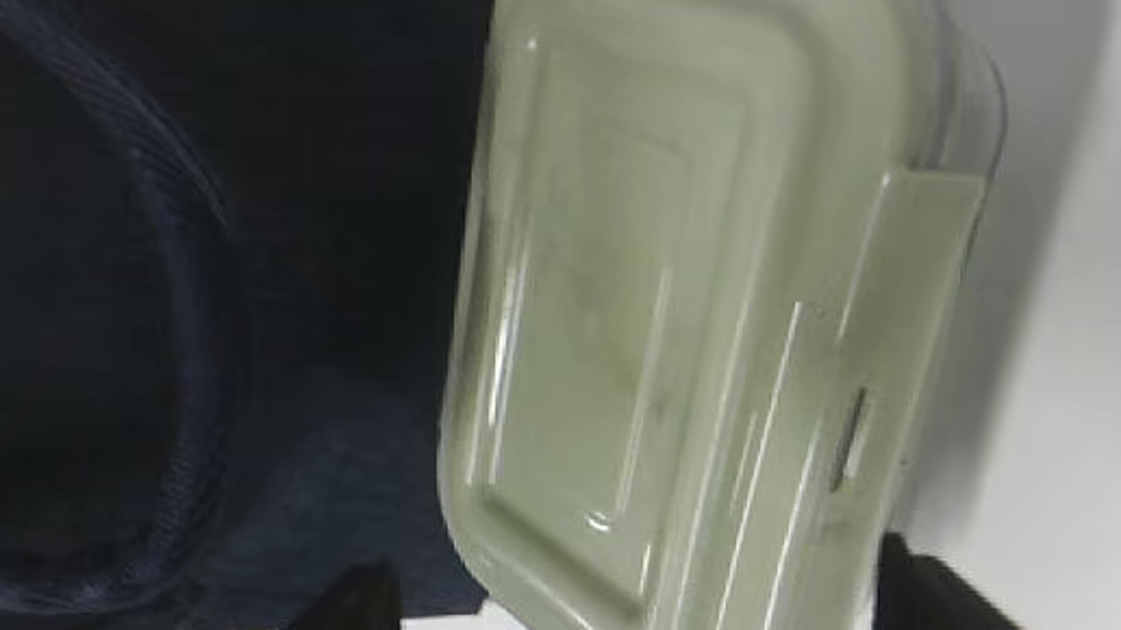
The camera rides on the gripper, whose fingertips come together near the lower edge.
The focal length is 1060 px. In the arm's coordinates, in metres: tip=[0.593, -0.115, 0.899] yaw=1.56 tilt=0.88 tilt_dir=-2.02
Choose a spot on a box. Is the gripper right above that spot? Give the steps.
Box: at (668, 292)
Spot straight below the gripper: (1075, 497)
Offset right in the picture ≈ -0.044 m
Offset up in the picture ≈ 0.039 m
Picture right, in the arm's axes = (cos(yaw), sin(yaw)) = (cos(1.56), sin(1.56)) = (0.011, 1.000)
Picture up, in the arm's axes = (-sin(yaw), cos(yaw)) = (-1.000, 0.011)
Move = offset right × picture right + offset up × picture up = -0.044 × (0.011, 1.000) + 0.039 × (-1.000, 0.011) = (-0.039, -0.044) m
Goal = tip + move = (0.593, -0.115) + (-0.039, -0.044) = (0.554, -0.159) m
Length of the move = √((-0.039)² + (-0.044)²) = 0.059 m
Lined up (within 0.02 m)? 0.059 ≥ 0.02, so no
